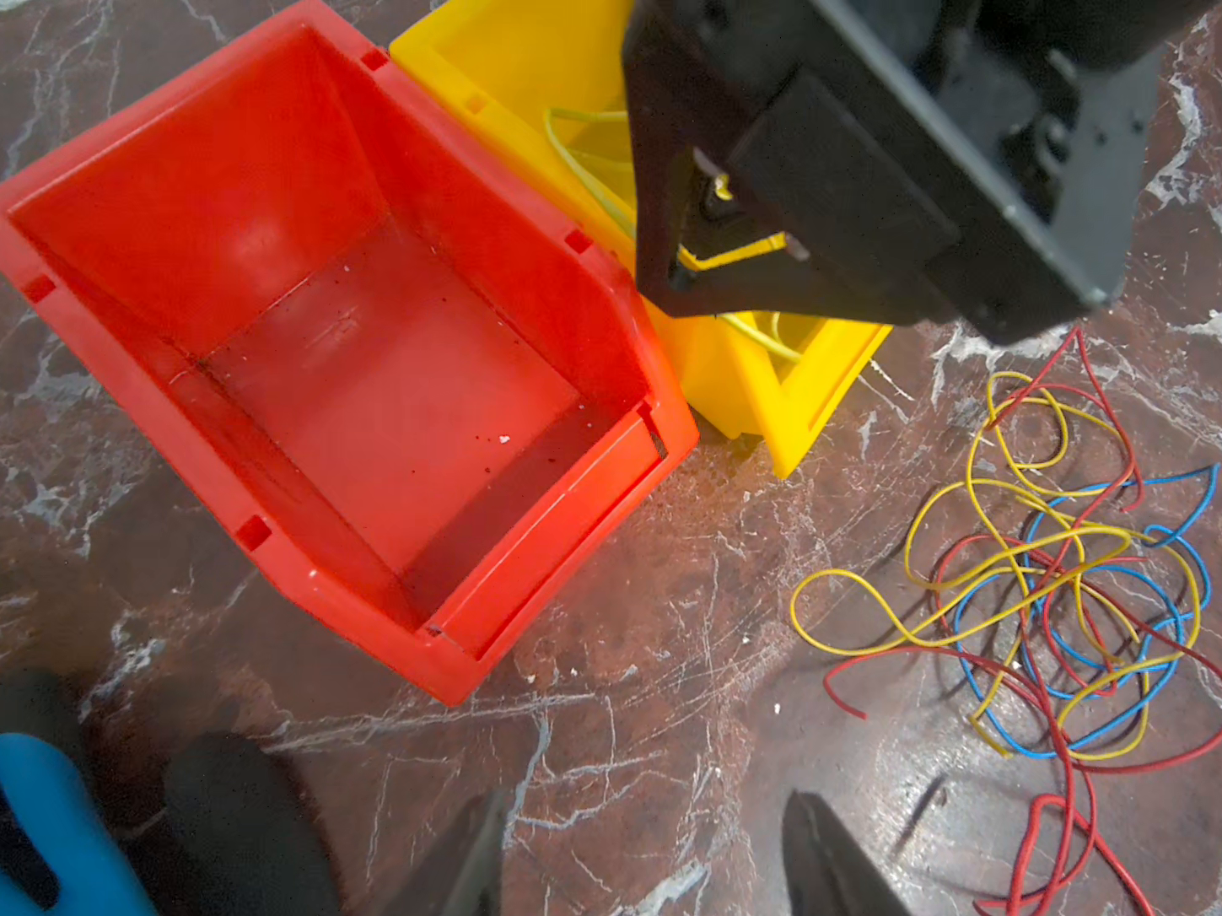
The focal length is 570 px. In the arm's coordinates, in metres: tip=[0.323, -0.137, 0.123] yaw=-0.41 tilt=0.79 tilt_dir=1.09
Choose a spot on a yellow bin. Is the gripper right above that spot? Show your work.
Yellow bin: pixel (506, 61)
Where the gripper would land: (619, 758)
Offset right in the picture ≈ -0.045 m
Offset up in the picture ≈ 0.227 m
Picture right, in the arm's axes = (cos(yaw), sin(yaw)) = (cos(-0.41), sin(-0.41)) = (0.917, -0.399)
Picture up, in the arm's axes = (-sin(yaw), cos(yaw)) = (0.399, 0.917)
Move = offset right · picture right + offset up · picture up = -0.045 · (0.917, -0.399) + 0.227 · (0.399, 0.917) = (0.049, 0.226) m
New position = tip + move = (0.323, -0.137) + (0.049, 0.226) = (0.372, 0.089) m
Distance to move = √(0.049² + 0.226²) = 0.231 m
Lined up (within 0.02 m)? 0.231 ≥ 0.02, so no
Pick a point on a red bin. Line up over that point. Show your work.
Red bin: pixel (371, 342)
Where the gripper would land: (619, 758)
Offset right in the picture ≈ -0.105 m
Offset up in the picture ≈ 0.151 m
Picture right, in the arm's axes = (cos(yaw), sin(yaw)) = (cos(-0.41), sin(-0.41)) = (0.917, -0.399)
Picture up, in the arm's axes = (-sin(yaw), cos(yaw)) = (0.399, 0.917)
Move = offset right · picture right + offset up · picture up = -0.105 · (0.917, -0.399) + 0.151 · (0.399, 0.917) = (-0.036, 0.180) m
New position = tip + move = (0.323, -0.137) + (-0.036, 0.180) = (0.287, 0.043) m
Distance to move = √((-0.036)² + 0.180²) = 0.184 m
Lined up to begin with (within 0.02 m)? 0.184 ≥ 0.02, so no
